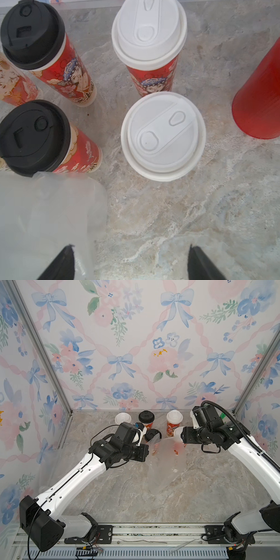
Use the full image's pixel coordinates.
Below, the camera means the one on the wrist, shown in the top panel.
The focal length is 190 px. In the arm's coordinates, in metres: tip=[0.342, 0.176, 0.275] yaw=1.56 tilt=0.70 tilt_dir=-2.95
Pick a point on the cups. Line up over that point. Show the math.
Cups: pixel (164, 135)
Where the gripper would land: (158, 212)
Gap right in the image ≈ 0.015 m
Gap up in the image ≈ 0.084 m
Image right, in the arm's axes = (cos(yaw), sin(yaw)) = (cos(1.56), sin(1.56)) = (0.011, 1.000)
Image up, in the arm's axes = (-sin(yaw), cos(yaw)) = (-1.000, 0.011)
Move = gap right × image right + gap up × image up = 0.015 × (0.011, 1.000) + 0.084 × (-1.000, 0.011) = (-0.084, 0.016) m
Goal = tip + move = (0.342, 0.176) + (-0.084, 0.016) = (0.258, 0.192) m
Length of the move = √((-0.084)² + 0.016²) = 0.086 m
Lined up before the move (within 0.02 m)? 0.086 ≥ 0.02, so no
